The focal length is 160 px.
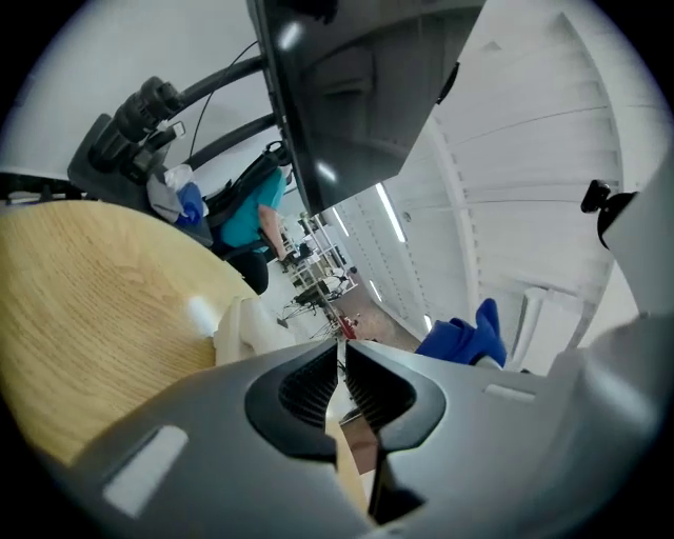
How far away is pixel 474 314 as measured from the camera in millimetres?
2288

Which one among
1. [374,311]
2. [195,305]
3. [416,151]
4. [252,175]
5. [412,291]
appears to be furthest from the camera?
[374,311]

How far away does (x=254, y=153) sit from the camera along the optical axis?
95.6cm

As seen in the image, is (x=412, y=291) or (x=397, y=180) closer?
(x=397, y=180)

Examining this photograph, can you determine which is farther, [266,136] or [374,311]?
[374,311]

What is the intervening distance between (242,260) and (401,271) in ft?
13.091

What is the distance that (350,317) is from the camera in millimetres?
4642

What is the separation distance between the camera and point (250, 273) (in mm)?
1054

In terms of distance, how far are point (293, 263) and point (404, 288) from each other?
10.905 feet

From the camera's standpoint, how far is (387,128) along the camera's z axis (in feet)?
1.799

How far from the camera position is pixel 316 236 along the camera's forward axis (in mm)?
4868

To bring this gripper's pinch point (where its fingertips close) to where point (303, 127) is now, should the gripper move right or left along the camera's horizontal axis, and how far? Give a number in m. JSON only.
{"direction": "left", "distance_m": 0.115}

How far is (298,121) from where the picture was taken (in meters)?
0.359

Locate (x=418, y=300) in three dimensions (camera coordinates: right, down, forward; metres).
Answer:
(2.197, 0.998, 4.076)

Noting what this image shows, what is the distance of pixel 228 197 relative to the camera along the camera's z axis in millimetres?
852

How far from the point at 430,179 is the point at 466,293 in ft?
6.979

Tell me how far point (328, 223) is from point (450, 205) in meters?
3.645

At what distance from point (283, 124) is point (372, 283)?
5.115m

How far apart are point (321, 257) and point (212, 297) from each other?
4613 millimetres

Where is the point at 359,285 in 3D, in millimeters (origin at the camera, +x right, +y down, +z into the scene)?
(655, 679, 5017)

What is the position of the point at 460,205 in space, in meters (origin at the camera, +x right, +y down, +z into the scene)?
(1.580, -0.766, 1.703)

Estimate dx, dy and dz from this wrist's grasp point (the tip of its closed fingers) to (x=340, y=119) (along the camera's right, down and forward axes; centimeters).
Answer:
(-0.3, -53.3, 30.6)

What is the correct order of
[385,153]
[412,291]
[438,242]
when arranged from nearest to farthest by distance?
1. [385,153]
2. [438,242]
3. [412,291]

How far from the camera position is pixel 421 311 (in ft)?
13.767

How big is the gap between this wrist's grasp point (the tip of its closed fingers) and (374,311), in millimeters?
5009

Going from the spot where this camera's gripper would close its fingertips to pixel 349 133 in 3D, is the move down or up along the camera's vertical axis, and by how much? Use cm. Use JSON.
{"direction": "up", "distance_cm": 54.2}

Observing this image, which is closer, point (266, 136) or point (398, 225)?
point (266, 136)
